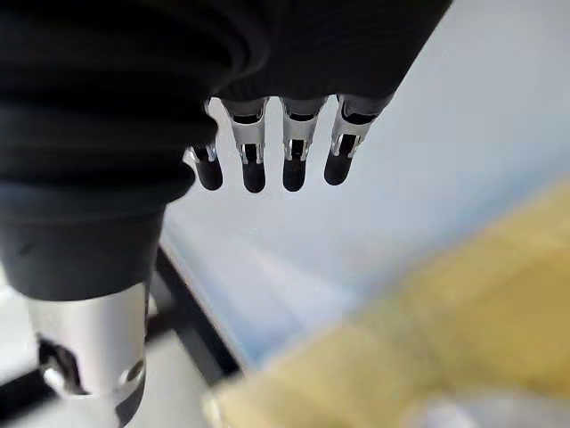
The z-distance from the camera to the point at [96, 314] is 6.2 cm.
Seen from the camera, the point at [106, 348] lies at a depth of 6.6 cm.
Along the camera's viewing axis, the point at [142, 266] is 6.4 cm out.
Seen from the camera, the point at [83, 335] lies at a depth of 6.2 cm.
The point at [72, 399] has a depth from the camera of 6.7 cm.
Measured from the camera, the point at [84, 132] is 4.4 cm away.
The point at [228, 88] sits 7.3 cm from the camera.
